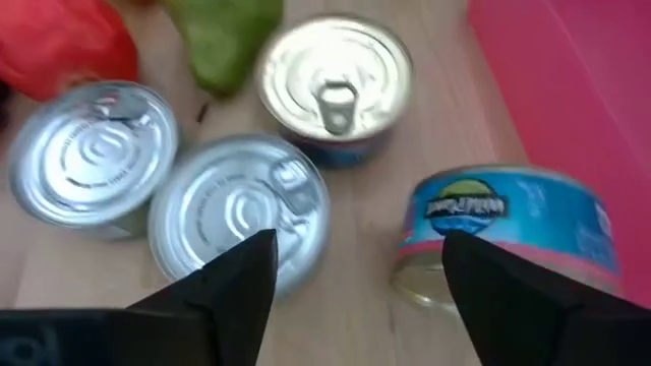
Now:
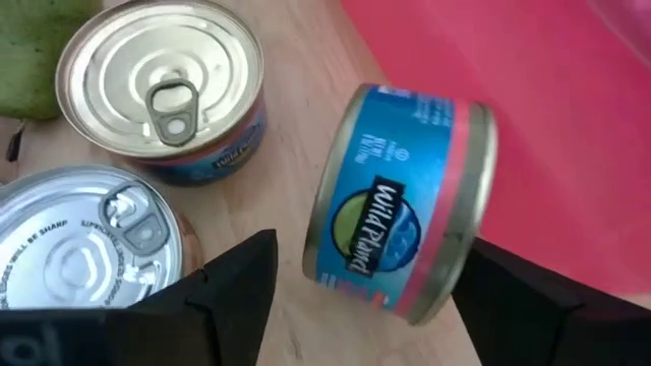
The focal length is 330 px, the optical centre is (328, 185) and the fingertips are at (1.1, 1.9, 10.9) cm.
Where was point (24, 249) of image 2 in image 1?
[215, 189]
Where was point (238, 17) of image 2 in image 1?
[401, 40]
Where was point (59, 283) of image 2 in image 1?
[236, 219]
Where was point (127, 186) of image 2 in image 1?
[292, 159]
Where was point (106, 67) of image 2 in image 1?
[292, 62]
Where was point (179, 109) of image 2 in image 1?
[342, 105]
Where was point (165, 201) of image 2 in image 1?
[320, 176]
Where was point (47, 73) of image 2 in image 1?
[237, 60]
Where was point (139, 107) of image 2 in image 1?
[311, 97]
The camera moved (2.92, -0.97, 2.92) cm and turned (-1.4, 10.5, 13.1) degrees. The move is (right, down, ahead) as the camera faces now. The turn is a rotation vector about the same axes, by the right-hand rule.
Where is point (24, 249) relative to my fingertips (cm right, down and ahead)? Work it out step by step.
Match in image 1: (215, 189)
Lens distortion: small
Corrected for the turn = (215, 189) rotated by (1.4, -10.5, -13.1) degrees = (146, 216)
Shift in x = 146 - 24 = 122 px
Pixels from centre = 146 - 328 = -182 px
Depth = (focal length × move right - pixels from centre × move ahead) / shift = (330 × 2.92 - (-182) × 2.92) / 122 = (963.6 - (-531.44)) / 122 = 1495.04 / 122 = 12.3 cm
Right of the camera ≈ -11.5 cm
Down from the camera ≈ 2.4 cm
Offset = (right, down, depth) - fingertips = (-11.5, 2.4, 12.3) - (1.1, 1.9, 10.9) = (-12.6, 0.5, 1.4) cm
If I closed now, would that point be between the fingertips? no
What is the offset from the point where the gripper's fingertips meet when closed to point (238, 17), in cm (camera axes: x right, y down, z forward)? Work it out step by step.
Match in image 1: (401, 40)
Lens distortion: small
Corrected for the turn = (401, 40) rotated by (1.4, -10.5, -13.1) degrees = (305, 27)
Shift in x = 305 - 238 = 67 px
Pixels from centre = 305 - 328 = -23 px
Depth = (focal length × move right - pixels from centre × move ahead) / shift = (330 × 2.92 - (-23) × 2.92) / 67 = (963.6 - (-67.16)) / 67 = 1030.76 / 67 = 15.4 cm
Right of the camera = (x - centre x) × depth / focal length = (238 - 328) × 15.4 / 330 = -4.2 cm
Down from the camera = (y - centre y) × depth / focal length = (17 - 185) × 15.4 / 330 = -7.8 cm
Offset = (right, down, depth) - fingertips = (-4.2, -7.8, 15.4) - (1.1, 1.9, 10.9) = (-5.3, -9.7, 4.5) cm
If I closed now, would that point be between the fingertips? no
